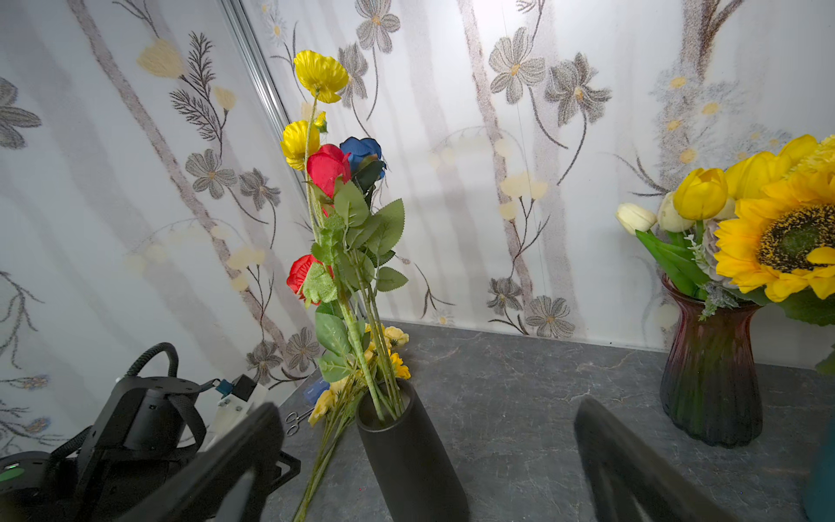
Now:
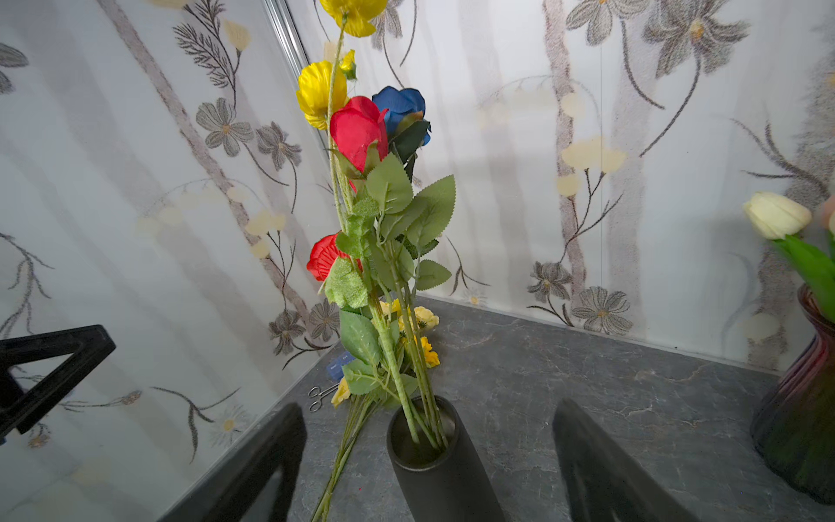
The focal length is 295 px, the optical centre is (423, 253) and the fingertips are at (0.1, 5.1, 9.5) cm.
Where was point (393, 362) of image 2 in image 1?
[359, 350]
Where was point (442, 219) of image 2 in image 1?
[396, 233]
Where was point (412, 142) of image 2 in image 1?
[371, 176]
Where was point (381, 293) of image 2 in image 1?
[349, 293]
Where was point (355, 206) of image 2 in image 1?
[325, 222]
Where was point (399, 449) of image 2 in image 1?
[367, 423]
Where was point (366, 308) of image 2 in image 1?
[336, 303]
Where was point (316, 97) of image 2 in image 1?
[296, 145]
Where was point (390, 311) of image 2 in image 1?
[357, 312]
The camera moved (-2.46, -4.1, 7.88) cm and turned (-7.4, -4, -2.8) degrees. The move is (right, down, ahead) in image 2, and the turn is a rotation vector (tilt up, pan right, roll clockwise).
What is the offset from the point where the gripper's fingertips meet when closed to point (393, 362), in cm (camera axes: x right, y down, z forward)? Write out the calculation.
Same point in image 1: (359, 350)
Lens distortion: small
With the camera's turn undone = (359, 350) rotated by (7.4, 4, 2.8) degrees = (378, 306)
Shift in y = 306 - 362 = -56 px
Pixels from centre = 306 - 253 = 53 px
Depth = (focal length × move down - pixels from centre × move ahead) / shift = (295 × (-4.1) - 53 × 7.88) / (-56) = (-1209.5 - 417.64) / (-56) = -1627.14 / (-56) = 29.1 cm
Right of the camera ≈ -2.9 cm
Down from the camera ≈ 10.0 cm
From the fingertips = (right, down, depth) - fingertips = (-2.9, 10.0, 29.1) - (0.1, 5.1, 9.5) = (-3.0, 4.9, 19.6) cm
Between the fingers? no
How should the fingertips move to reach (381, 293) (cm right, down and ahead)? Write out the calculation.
Same point in image 1: (349, 293)
Lens distortion: small
With the camera's turn undone = (349, 293) rotated by (7.4, 4, 2.8) degrees = (370, 251)
Shift in y = 251 - 293 = -42 px
Pixels from centre = 251 - 253 = -2 px
Depth = (focal length × move down - pixels from centre × move ahead) / shift = (295 × (-4.1) - (-2) × 7.88) / (-42) = (-1209.5 - (-15.76)) / (-42) = -1193.74 / (-42) = 28.4 cm
Right of the camera ≈ -4.0 cm
Down from the camera ≈ 3.6 cm
From the fingertips = (right, down, depth) - fingertips = (-4.0, 3.6, 28.4) - (0.1, 5.1, 9.5) = (-4.1, -1.5, 18.9) cm
Between the fingers? no
